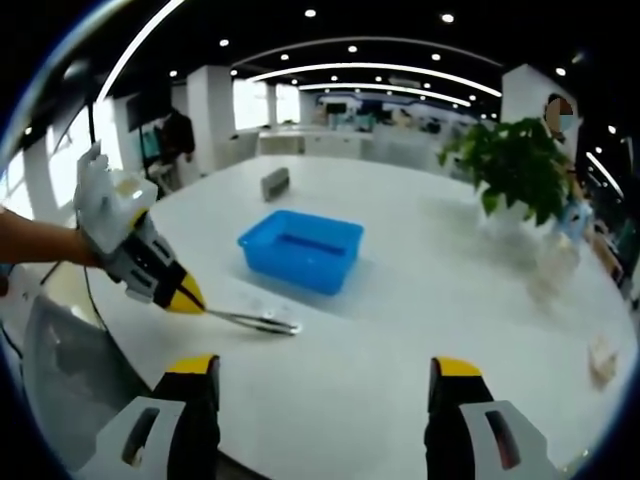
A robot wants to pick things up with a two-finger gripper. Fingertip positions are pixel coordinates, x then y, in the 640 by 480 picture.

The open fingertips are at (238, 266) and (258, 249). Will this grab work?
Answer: No

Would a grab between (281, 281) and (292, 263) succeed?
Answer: Yes

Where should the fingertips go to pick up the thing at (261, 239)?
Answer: [[335, 260], [361, 277]]

